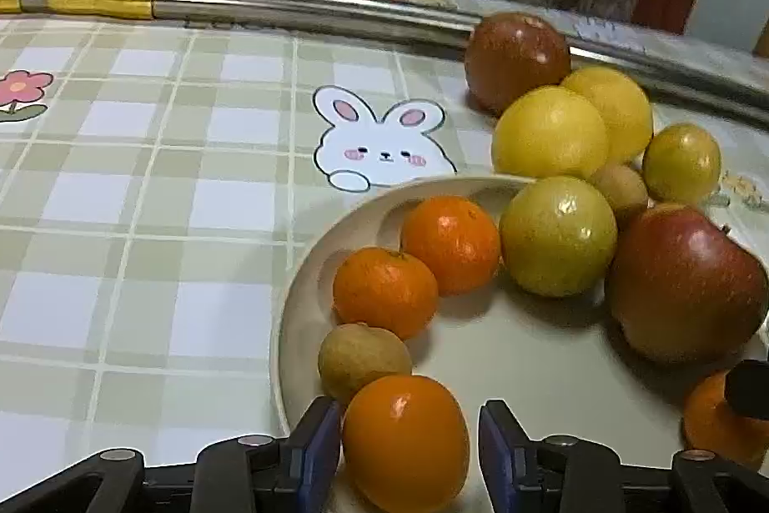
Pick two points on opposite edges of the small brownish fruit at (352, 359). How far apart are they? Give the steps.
Actual size: about 2.5 cm
Opposite edges: (319, 376), (397, 338)
Size in the image = sqrt((397 - 319)^2 + (376 - 338)^2) = 87 px
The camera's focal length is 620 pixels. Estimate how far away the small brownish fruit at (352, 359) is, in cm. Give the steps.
Distance = focal length * actual size / size in the image = 620 * 2.5 / 87 = 17.8 cm
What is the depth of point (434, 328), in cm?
22.5
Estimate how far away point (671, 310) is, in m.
0.203
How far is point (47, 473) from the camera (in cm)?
15.6
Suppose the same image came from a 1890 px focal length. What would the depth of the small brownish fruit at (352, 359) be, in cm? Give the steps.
Distance = focal length * actual size / size in the image = 1890 * 2.5 / 87 = 54.3 cm
